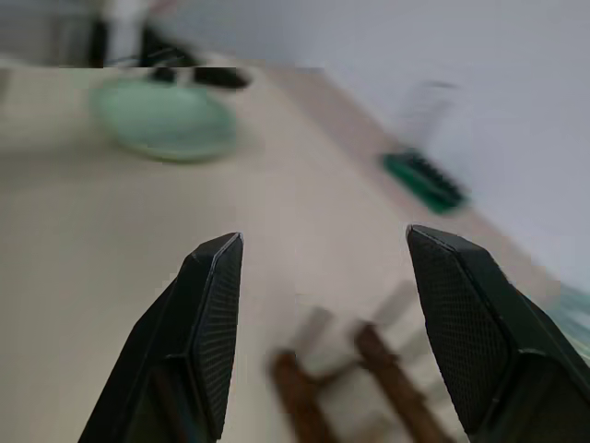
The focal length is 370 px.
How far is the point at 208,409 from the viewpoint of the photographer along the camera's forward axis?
0.067 metres

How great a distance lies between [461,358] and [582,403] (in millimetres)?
21

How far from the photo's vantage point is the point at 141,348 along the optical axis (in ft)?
0.203

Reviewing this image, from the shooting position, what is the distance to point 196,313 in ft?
0.216

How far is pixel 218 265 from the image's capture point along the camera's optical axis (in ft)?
0.255

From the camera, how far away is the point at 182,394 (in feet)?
0.204

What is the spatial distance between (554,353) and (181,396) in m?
0.062

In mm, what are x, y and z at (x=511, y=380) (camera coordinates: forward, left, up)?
(60, -37, -27)

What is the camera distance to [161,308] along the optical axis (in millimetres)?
68

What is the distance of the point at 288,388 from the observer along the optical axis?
0.941 feet

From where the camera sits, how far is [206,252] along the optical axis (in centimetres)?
8.0

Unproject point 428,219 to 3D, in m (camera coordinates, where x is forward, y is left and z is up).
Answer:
(0.602, -0.229, 0.003)

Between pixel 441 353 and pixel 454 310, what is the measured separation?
1.5 centimetres

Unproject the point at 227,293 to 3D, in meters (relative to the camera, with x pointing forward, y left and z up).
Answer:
(0.082, 0.014, -0.017)

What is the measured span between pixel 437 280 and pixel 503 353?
26 millimetres

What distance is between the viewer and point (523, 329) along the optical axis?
61mm

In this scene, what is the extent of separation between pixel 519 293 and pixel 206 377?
0.060 meters
